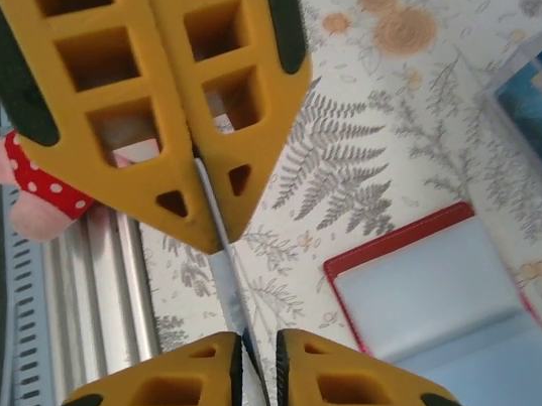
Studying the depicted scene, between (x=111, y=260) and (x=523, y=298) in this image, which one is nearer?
(x=523, y=298)

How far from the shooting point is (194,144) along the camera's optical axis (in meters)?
0.07

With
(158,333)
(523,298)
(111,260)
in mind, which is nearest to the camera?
(523,298)

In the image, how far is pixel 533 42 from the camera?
0.25 m

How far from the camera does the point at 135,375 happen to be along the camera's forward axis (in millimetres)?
69

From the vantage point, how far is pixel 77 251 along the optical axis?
0.34 m

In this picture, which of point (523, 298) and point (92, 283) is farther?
point (92, 283)

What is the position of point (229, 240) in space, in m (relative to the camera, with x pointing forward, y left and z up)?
(0.080, 0.008, -0.008)

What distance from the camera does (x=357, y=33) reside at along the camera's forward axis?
1.075ft

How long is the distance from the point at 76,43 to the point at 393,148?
26.2cm

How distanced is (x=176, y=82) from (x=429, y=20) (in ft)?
1.02

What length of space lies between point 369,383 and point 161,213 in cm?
4.8

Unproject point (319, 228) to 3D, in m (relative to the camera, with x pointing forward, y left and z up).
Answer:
(0.290, -0.035, -0.018)

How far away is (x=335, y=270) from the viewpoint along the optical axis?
273 millimetres

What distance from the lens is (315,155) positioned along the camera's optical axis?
1.007 feet

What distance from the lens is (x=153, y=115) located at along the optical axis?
0.231 ft

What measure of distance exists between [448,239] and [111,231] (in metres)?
0.26

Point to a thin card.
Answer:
[226, 282]
